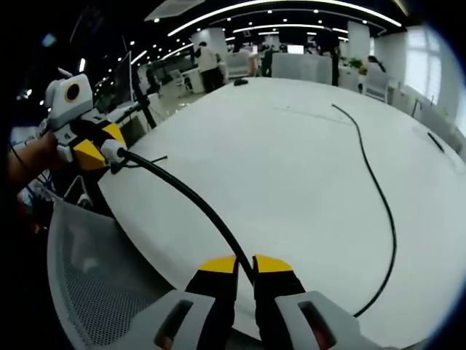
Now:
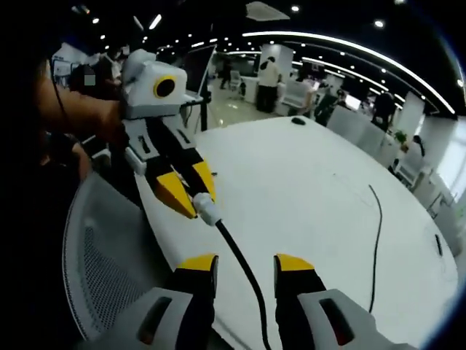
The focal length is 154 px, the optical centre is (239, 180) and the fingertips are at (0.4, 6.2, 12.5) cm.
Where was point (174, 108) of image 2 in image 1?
[87, 104]
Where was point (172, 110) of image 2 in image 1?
[86, 107]
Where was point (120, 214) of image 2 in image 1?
[92, 228]
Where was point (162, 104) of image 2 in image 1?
[76, 105]
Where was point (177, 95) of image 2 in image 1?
[84, 93]
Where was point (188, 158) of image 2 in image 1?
[100, 127]
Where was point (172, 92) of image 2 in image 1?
[79, 92]
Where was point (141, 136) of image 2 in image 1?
[66, 134]
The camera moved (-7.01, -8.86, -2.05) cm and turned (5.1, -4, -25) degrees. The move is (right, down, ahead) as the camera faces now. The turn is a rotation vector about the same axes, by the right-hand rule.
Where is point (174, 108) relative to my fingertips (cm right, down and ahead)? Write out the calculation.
Match in image 1: (87, 104)
Lens distortion: too large to triangulate
Estimated depth: about 16.4 cm
Right of the camera: about -8.1 cm
Down from the camera: about -9.0 cm
Offset = (right, down, depth) - fingertips = (-8.1, -9.0, 16.4) - (0.4, 6.2, 12.5) = (-8.5, -15.2, 3.9) cm
Between the fingers? no
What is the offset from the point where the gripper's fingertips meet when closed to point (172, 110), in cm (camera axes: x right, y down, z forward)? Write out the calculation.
Match in image 1: (86, 107)
Lens distortion: too large to triangulate
Estimated depth: about 16.5 cm
Right of the camera: about -8.4 cm
Down from the camera: about -8.8 cm
Offset = (right, down, depth) - fingertips = (-8.4, -8.8, 16.5) - (0.4, 6.2, 12.5) = (-8.8, -15.0, 4.0) cm
Between the fingers? no
